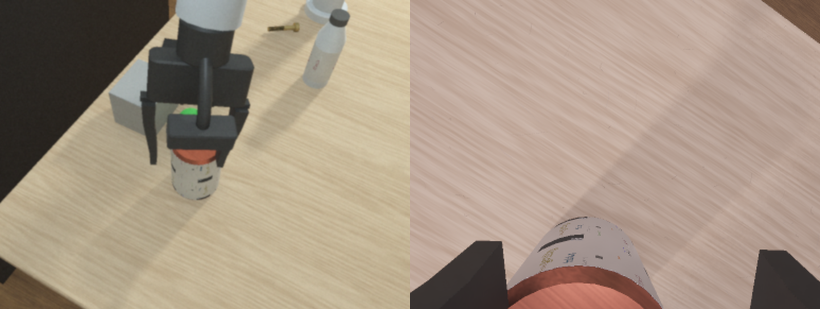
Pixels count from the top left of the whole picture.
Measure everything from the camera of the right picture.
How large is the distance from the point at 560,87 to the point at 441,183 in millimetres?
102

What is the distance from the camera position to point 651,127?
0.693 ft

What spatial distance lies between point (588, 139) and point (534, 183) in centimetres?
4.7

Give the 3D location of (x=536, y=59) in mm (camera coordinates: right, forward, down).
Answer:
(-53, 209, -65)

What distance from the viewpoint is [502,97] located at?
0.206 m

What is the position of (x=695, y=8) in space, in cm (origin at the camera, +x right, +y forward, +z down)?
(5.9, 21.7, -10.6)

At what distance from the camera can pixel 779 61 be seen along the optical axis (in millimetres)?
219

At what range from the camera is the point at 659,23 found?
0.215 metres

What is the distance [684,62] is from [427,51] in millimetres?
174

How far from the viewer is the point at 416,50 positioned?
0.204 meters

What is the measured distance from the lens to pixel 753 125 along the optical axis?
0.709 ft

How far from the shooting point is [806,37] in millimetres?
221

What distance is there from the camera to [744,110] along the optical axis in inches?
8.51
